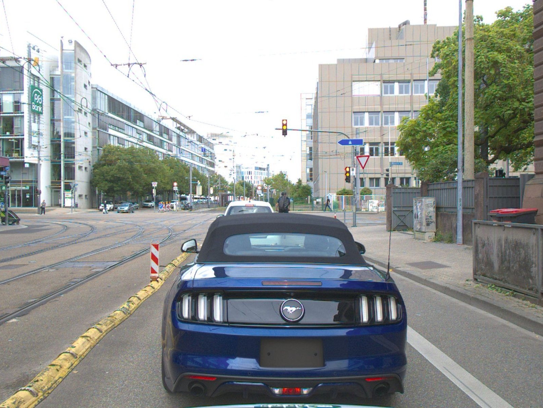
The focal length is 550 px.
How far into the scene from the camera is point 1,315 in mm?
7360

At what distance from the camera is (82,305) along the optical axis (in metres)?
7.97

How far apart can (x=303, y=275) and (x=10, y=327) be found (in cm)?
444

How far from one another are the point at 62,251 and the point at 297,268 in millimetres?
14225

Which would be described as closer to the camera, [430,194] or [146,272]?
[146,272]

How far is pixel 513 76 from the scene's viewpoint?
80.8 ft

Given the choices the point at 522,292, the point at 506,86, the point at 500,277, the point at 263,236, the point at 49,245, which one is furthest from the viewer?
the point at 506,86

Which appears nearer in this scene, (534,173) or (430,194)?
(534,173)

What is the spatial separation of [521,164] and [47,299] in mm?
13461

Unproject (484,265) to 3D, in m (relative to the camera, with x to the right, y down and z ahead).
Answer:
(3.64, 1.00, 9.38)

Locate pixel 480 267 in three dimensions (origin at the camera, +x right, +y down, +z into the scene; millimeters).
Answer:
(3608, 1048, 9510)

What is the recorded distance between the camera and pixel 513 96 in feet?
80.4

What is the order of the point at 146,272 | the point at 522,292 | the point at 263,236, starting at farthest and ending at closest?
the point at 146,272
the point at 522,292
the point at 263,236

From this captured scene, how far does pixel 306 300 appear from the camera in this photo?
3.57 metres

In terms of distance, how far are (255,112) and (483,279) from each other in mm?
19047

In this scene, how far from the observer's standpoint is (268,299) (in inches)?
146

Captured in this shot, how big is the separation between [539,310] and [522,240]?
1.22 m

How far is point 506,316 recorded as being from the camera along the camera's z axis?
24.6 feet

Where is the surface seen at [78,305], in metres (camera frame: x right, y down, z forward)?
(-2.82, 1.42, 8.01)

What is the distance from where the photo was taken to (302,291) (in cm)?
359

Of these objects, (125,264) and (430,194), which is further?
(430,194)

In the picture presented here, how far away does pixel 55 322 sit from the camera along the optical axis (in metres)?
6.85

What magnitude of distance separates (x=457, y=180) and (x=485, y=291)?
11223 millimetres
